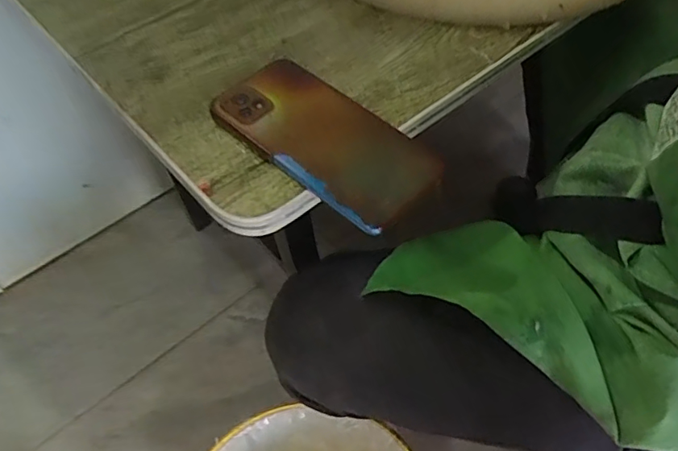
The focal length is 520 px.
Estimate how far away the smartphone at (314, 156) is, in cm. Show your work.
Edge pixels: (246, 79), (415, 203)
Actual span across the line of sight ≈ 14.7 cm
Span in the image = √((415 - 246)² + (203 - 79)²) = 210 px
Depth = focal length · actual span / span in the image = 520 · 14.7 / 210 = 36.4 cm
